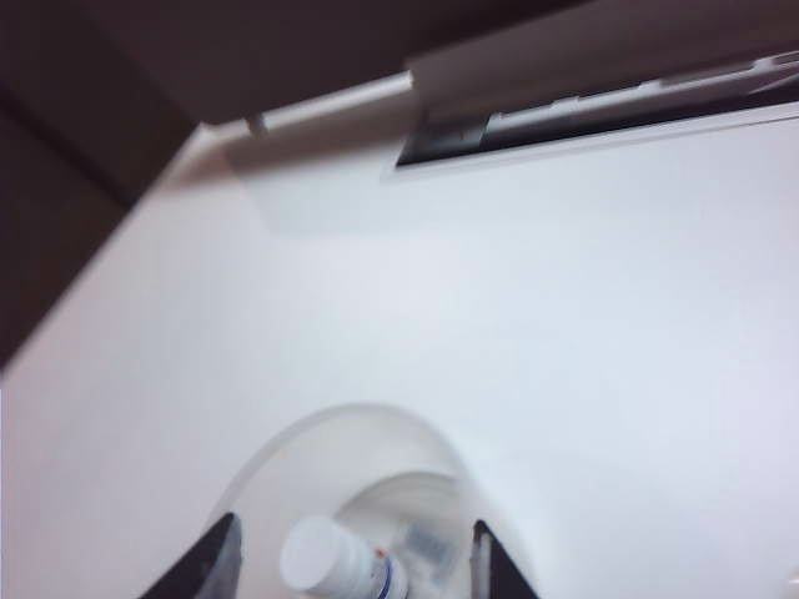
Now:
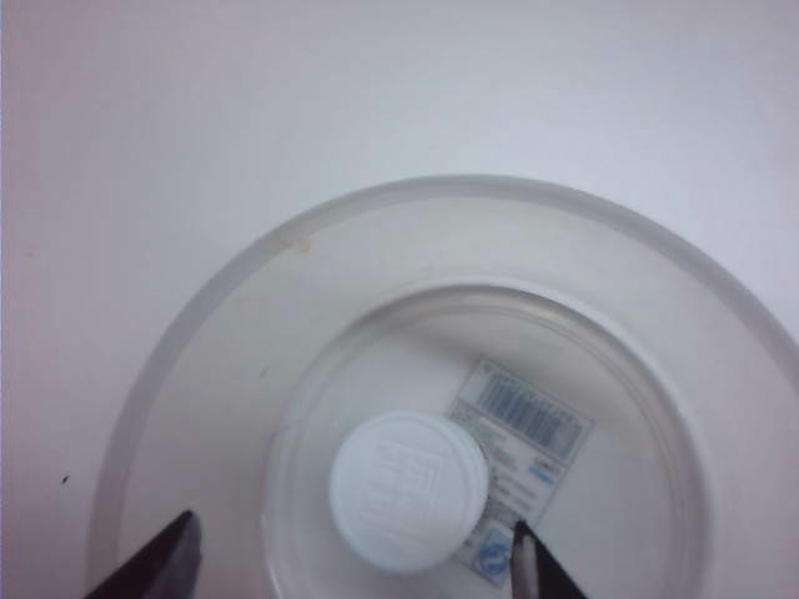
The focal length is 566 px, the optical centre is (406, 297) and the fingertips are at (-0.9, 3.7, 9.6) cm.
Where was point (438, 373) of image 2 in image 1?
[384, 529]
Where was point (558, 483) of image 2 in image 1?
[444, 586]
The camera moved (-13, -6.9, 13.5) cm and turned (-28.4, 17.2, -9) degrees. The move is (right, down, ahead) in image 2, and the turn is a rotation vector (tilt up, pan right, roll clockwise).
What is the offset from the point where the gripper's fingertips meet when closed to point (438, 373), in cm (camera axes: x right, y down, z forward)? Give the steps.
Match in image 1: (384, 529)
Lens distortion: small
Corrected for the turn = (384, 529) rotated by (28.4, -17.2, 9) degrees = (197, 220)
Parallax in x = 197 − 438 = -241 px
Pixels from centre = 197 − 406 = -209 px
Depth = (focal length × move right − pixels from centre × move ahead) ÷ parallax = (566 × (-13) − (-209) × 13.5) ÷ (-241) = (-7358 − (-2821.5)) ÷ (-241) = -4536.5 ÷ (-241) = 18.8 cm
Right of the camera = (x − centre x) × depth ÷ focal length = (438 − 406) × 18.8 ÷ 566 = 1.1 cm
Down from the camera = (y − centre y) × depth ÷ focal length = (373 − 297) × 18.8 ÷ 566 = 2.5 cm
Offset = (right, down, depth) − fingertips = (1.1, 2.5, 18.8) − (-0.9, 3.7, 9.6) = (2.0, -1.2, 9.2) cm
Is that point where the fingertips would close? no
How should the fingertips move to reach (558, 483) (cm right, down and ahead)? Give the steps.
Match in image 1: (444, 586)
Lens distortion: small
Corrected for the turn = (444, 586) rotated by (28.4, -17.2, 9) degrees = (253, 276)
Parallax in x = 253 − 558 = -305 px
Pixels from centre = 253 − 406 = -153 px
Depth = (focal length × move right − pixels from centre × move ahead) ÷ parallax = (566 × (-13) − (-153) × 13.5) ÷ (-305) = (-7358 − (-2065.5)) ÷ (-305) = -5292.5 ÷ (-305) = 17.4 cm
Right of the camera = (x − centre x) × depth ÷ focal length = (558 − 406) × 17.4 ÷ 566 = 4.7 cm
Down from the camera = (y − centre y) × depth ÷ focal length = (483 − 297) × 17.4 ÷ 566 = 5.7 cm
Offset = (right, down, depth) − fingertips = (4.7, 5.7, 17.4) − (-0.9, 3.7, 9.6) = (5.6, 2.0, 7.8) cm
Is that point where the fingertips would close? no
